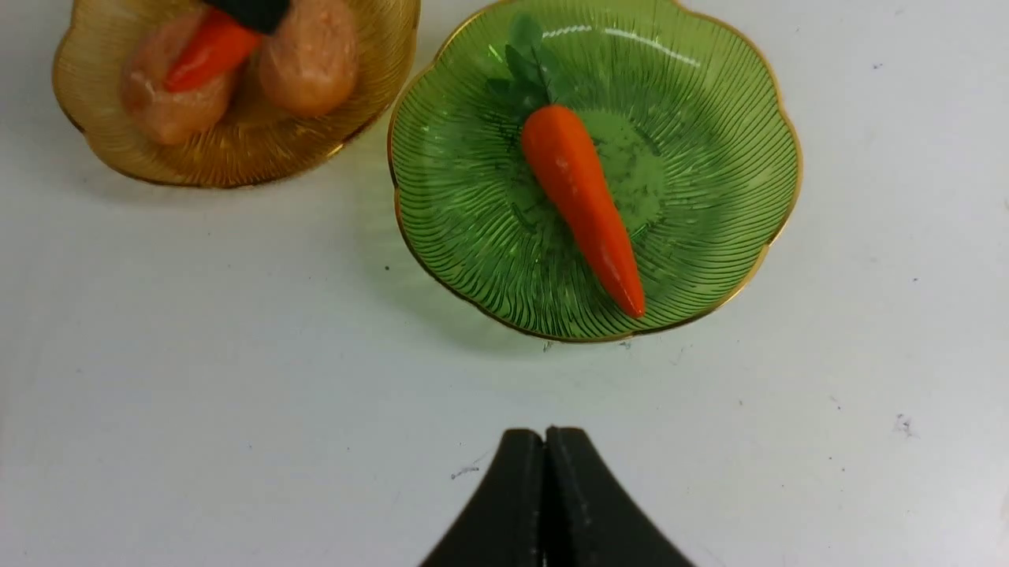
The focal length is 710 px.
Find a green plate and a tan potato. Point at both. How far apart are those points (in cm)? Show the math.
Green plate: at (671, 91), depth ≈ 44.3 cm
Tan potato: at (310, 52), depth ≈ 40.2 cm
Difference in the image plane ≈ 21.2 cm
Depth difference = 44.3 − 40.2 = 4.1 cm
Total distance = √(difference in the image plane² + depth difference²) = √(21.2² + 4.1²) = 21.6 cm
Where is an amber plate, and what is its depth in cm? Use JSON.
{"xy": [264, 146], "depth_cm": 43.6}
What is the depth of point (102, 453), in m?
0.403
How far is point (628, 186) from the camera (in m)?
0.442
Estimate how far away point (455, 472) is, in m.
0.400
